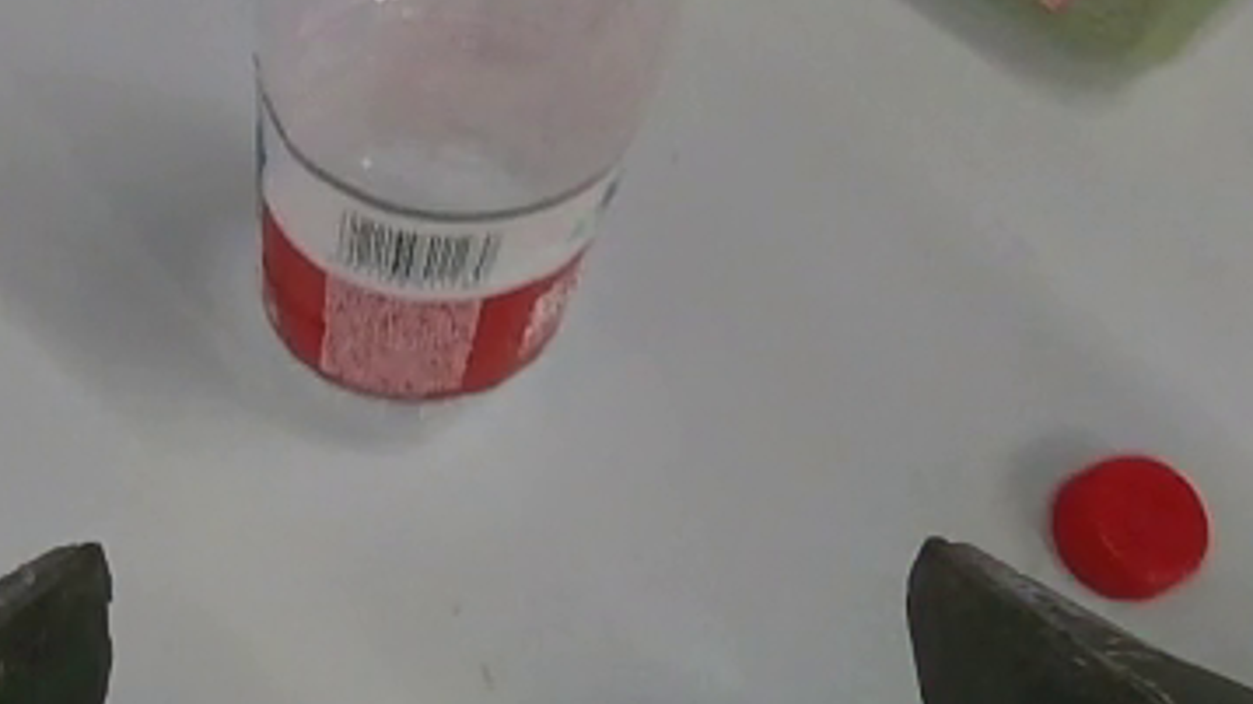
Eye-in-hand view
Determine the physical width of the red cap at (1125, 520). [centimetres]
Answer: Roughly 3.4 centimetres.
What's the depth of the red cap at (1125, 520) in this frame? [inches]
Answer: Roughly 11.7 inches.
